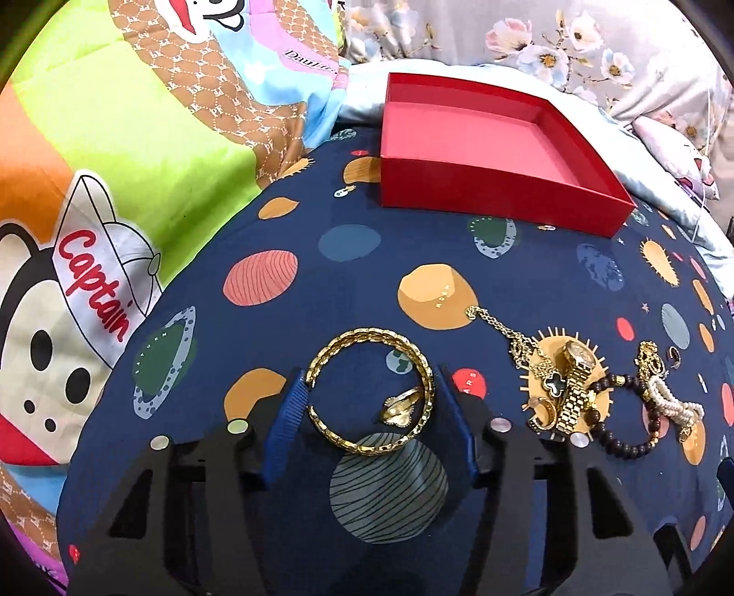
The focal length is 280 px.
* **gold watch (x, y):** 574,385
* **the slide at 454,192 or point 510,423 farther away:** Not in frame
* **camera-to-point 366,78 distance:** 494 mm
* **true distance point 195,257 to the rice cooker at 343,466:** Rice cooker not found
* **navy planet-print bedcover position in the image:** 321,275
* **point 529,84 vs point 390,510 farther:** Point 529,84
